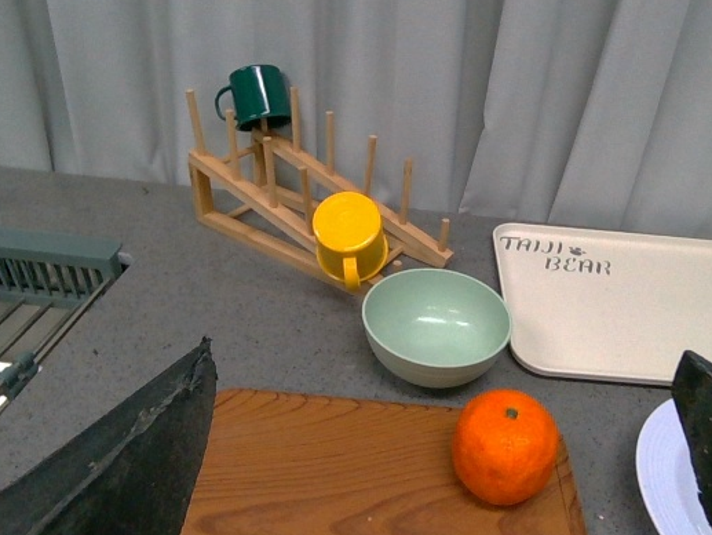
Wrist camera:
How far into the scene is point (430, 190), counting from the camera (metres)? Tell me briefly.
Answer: Close to 0.757 metres.
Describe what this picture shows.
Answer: A grey tabletop in front of a pale curtain holds a wooden peg rack with two mugs, a bowl, an orange fruit on a wooden board, a tray with writing on it, part of a white plate and part of a grey-green rack, with dark gripper fingers at the edges.
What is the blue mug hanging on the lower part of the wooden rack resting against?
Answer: The mug on the lower part of the rack is yellow, not blue, and it rests against the rack's wooden pegs.
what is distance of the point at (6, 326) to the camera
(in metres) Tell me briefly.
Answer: 0.647 metres.
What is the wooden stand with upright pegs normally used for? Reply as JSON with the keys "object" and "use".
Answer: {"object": "wooden peg rack", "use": "holding dishes or mugs upright to dry or store them"}
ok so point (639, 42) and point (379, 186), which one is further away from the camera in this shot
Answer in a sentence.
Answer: Point (379, 186) is further.
